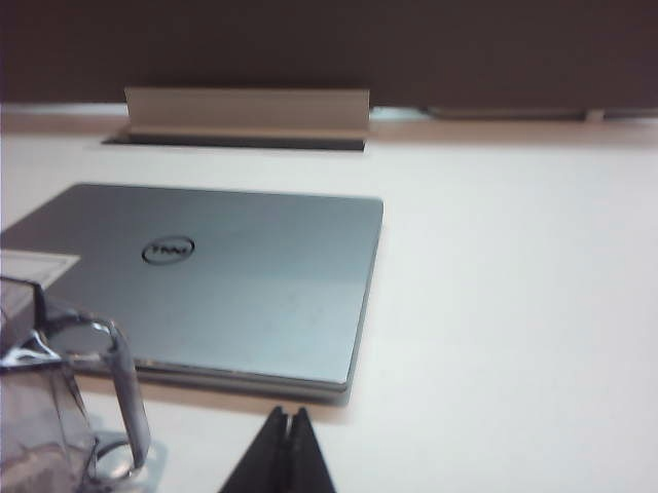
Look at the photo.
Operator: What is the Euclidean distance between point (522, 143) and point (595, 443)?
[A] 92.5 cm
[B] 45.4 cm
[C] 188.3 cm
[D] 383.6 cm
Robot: B
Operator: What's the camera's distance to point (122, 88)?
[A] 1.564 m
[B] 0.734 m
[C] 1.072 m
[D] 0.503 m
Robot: B
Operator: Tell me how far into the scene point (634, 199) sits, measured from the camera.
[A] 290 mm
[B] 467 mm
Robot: B
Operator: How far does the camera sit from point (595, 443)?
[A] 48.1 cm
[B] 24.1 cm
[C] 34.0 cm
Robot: B
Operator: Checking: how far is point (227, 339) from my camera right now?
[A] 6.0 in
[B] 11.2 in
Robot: B
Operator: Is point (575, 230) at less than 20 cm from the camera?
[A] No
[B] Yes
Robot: A
